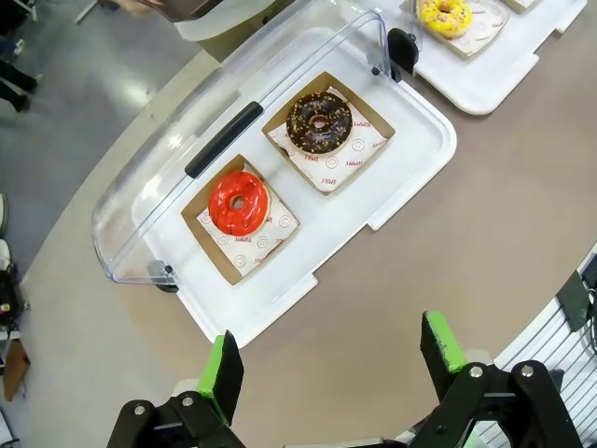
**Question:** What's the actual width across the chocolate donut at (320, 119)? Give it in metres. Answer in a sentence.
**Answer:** Edge to edge, the chocolate donut at (320, 119) spans 0.090 m.

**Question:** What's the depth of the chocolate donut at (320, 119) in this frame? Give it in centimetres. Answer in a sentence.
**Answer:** The range from the camera to the chocolate donut at (320, 119) is 45.3 cm.

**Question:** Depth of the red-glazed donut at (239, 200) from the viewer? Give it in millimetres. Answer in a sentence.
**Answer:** The camera sees the red-glazed donut at (239, 200) at a depth of 477 mm.

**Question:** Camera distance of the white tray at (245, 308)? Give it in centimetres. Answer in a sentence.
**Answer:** Relative to the camera, the white tray at (245, 308) sits at a depth of 47.6 cm.

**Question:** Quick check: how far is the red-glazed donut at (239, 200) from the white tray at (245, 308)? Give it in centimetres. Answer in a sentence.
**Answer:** The red-glazed donut at (239, 200) and the white tray at (245, 308) sit about 15.6 cm from each other.

